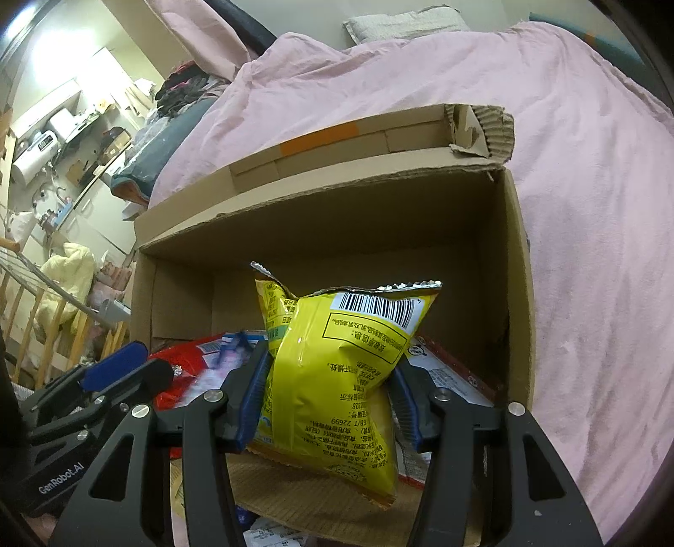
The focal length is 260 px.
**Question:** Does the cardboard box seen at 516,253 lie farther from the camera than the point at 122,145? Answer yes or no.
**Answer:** No.

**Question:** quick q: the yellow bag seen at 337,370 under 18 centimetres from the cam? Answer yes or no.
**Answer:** Yes.

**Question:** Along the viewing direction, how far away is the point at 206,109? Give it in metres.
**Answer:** Approx. 0.571 metres.

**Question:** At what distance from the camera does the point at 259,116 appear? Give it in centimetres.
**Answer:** Approx. 55.0 centimetres.

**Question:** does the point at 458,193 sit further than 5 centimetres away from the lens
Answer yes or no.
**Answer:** Yes.

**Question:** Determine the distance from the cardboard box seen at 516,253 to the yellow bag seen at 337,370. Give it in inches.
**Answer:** Approx. 3.3 inches.

